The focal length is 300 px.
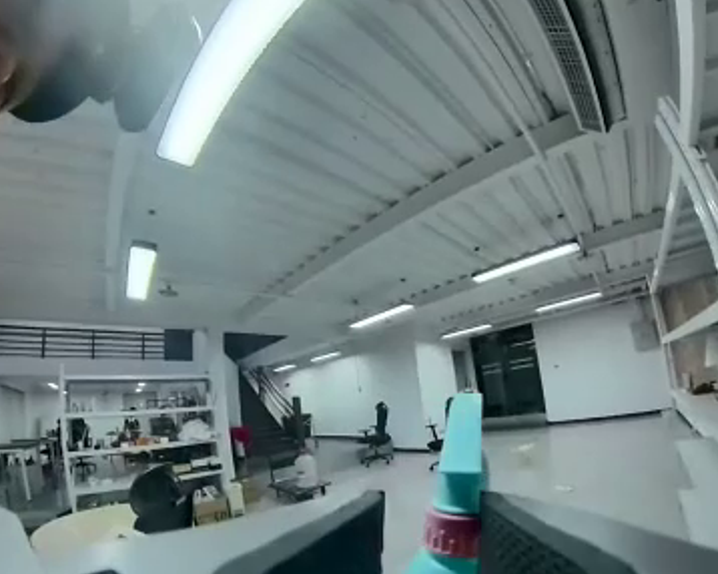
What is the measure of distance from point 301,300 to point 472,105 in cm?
327.1

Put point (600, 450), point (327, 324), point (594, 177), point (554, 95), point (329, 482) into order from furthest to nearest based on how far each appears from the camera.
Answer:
point (327, 324)
point (329, 482)
point (600, 450)
point (594, 177)
point (554, 95)

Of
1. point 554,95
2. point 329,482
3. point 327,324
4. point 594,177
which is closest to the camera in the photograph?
point 554,95

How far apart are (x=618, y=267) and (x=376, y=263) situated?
4.065 m

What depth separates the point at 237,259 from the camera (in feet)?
10.709

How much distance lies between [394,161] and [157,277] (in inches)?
114.58

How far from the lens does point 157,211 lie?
233.5 cm

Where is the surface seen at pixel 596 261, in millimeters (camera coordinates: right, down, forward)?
(3509, -525, 3729)

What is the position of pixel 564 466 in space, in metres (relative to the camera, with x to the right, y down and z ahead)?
(2.551, 2.229, 2.806)

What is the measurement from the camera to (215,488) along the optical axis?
134.72 inches

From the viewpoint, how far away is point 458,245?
3323 mm

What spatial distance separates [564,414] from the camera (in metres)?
4.568

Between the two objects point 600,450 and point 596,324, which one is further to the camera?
point 596,324

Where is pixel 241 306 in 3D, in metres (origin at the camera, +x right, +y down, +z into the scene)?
(-1.699, 0.240, 4.403)

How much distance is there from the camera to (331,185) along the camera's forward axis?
7.684 ft

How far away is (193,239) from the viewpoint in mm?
2798

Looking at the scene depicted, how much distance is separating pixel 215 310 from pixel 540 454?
17.319ft

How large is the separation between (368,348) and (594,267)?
4.252 meters

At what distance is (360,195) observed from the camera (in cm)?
249.1

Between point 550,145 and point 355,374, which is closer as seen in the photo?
point 550,145

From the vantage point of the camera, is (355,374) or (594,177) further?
(355,374)

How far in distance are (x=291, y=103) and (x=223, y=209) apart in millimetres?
1146

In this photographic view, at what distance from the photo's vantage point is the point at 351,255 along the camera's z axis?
3.045m
